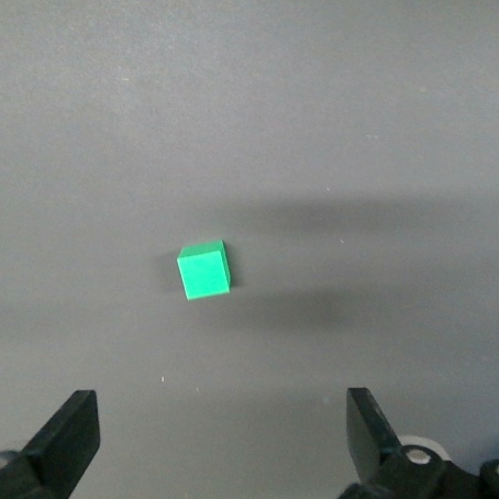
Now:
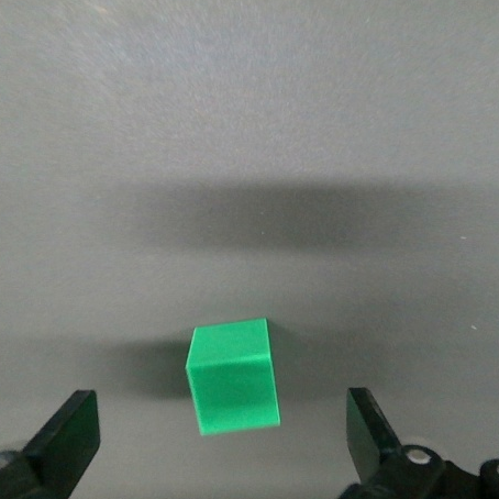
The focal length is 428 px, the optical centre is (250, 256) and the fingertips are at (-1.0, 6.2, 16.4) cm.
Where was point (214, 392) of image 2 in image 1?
[195, 275]
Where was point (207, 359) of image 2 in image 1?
[191, 255]
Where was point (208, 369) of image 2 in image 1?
[191, 260]
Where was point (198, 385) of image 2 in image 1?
[186, 269]
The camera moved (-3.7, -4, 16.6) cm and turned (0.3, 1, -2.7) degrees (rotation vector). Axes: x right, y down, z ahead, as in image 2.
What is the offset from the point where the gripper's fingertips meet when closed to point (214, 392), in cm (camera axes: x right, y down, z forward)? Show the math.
Same point in image 1: (195, 275)
Lens distortion: small
Without the rotation = (195, 275) rotated by (-0.3, -1, 2.7) degrees = (186, 274)
Disparity in y = 274 - 392 = -118 px
Pixels from centre = 274 - 256 = 18 px
Depth = (focal length * move down - pixels from centre * move ahead) / disparity = (428 * (-4) - 18 * 16.6) / (-118) = (-1712 - 298.8) / (-118) = -2010.8 / (-118) = 17.0 cm
Right of the camera = (x - centre x) * depth / focal length = (214 - 250) * 17.0 / 428 = -1.4 cm
Down from the camera = (y - centre y) * depth / focal length = (392 - 256) * 17.0 / 428 = 5.4 cm
From the fingertips = (right, down, depth) - fingertips = (-1.4, 5.4, 17.0) - (-1.0, 6.2, 16.4) = (-0.4, -0.8, 0.6) cm
Would closing now pinch that exact spot? maybe
